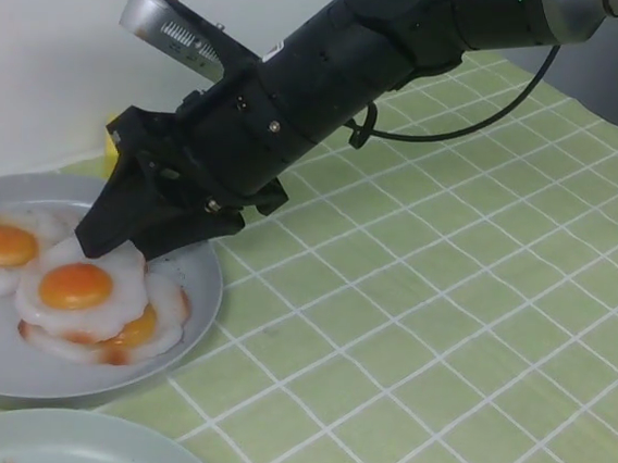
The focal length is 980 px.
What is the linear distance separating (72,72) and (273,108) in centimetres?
20.0

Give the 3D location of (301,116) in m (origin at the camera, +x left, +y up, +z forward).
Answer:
(0.004, 0.060, 0.510)

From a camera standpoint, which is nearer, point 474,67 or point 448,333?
point 448,333

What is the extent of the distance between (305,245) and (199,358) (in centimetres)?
13.3

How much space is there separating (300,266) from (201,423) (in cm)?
15.0

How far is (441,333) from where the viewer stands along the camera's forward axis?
62.1cm

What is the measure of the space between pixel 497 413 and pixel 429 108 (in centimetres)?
35.5

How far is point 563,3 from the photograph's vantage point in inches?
17.19

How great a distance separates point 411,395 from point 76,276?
8.02 inches

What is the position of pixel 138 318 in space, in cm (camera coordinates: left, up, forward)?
(9.6, -4.9, 56.6)

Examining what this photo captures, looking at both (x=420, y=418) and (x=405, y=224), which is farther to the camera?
(x=405, y=224)

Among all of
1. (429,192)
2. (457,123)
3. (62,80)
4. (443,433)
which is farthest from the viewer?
(457,123)

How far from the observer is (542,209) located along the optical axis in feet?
2.49

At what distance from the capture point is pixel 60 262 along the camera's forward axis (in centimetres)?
59.1

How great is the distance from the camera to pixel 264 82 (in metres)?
0.51

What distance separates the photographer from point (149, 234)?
567 millimetres

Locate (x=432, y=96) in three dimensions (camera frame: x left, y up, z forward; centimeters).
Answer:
(-11.1, 12.2, 87.6)

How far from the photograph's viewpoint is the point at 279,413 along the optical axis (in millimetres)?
545

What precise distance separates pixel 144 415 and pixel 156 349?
0.137ft

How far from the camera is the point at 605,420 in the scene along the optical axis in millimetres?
588

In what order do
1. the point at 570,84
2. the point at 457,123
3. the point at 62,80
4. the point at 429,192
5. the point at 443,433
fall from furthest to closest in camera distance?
the point at 570,84 > the point at 457,123 > the point at 429,192 > the point at 62,80 > the point at 443,433

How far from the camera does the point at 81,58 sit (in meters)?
0.65

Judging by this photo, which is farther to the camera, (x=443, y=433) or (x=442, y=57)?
(x=443, y=433)
